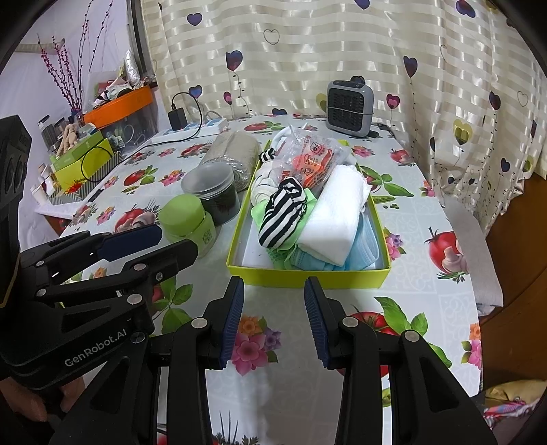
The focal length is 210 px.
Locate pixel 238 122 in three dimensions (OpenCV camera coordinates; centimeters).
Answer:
(-10.6, -33.4, 58.7)

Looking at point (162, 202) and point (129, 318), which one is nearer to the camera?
point (129, 318)

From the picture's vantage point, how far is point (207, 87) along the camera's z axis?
53.7 cm

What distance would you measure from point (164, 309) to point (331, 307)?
0.18 metres

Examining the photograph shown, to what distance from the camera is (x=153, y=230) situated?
0.500 ft

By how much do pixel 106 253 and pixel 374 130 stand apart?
59.5cm

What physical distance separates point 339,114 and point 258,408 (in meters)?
0.54

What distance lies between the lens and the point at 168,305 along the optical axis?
0.640 ft

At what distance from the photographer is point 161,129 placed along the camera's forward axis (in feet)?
2.29

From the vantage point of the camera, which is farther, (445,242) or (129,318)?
(445,242)

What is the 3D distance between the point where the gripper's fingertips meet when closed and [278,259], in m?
0.08

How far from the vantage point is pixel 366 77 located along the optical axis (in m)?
0.43

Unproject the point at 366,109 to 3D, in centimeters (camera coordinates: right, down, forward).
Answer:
(20.8, -26.5, 37.5)

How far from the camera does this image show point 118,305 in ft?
0.21

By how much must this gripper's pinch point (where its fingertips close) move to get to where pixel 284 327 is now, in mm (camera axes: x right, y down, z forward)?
(10, 50, 43)

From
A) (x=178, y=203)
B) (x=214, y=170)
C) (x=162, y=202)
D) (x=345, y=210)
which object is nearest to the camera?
(x=345, y=210)

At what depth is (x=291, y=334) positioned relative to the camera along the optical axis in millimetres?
167

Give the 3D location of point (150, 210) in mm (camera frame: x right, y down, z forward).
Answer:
(-209, -34, 318)

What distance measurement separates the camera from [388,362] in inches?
2.47

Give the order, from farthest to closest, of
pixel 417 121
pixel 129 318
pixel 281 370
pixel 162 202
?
1. pixel 417 121
2. pixel 162 202
3. pixel 281 370
4. pixel 129 318

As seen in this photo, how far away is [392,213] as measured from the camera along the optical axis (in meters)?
0.26

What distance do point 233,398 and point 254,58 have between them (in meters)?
0.69

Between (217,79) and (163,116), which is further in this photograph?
(163,116)

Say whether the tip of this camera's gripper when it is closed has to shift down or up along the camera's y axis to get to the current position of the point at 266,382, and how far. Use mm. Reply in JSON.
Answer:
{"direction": "down", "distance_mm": 87}

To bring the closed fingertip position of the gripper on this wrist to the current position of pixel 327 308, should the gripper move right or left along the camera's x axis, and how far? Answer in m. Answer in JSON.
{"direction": "right", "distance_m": 0.024}

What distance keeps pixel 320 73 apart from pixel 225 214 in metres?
0.50

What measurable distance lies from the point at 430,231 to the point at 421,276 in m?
0.08
